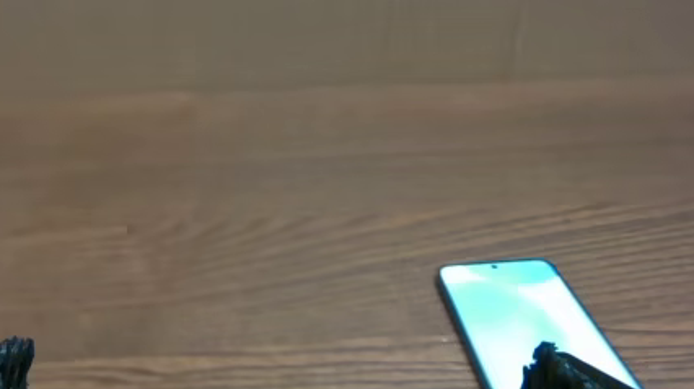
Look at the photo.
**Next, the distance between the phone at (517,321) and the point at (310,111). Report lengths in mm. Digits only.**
310

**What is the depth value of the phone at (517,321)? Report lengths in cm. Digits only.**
31.3

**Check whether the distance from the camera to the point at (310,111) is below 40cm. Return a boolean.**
false

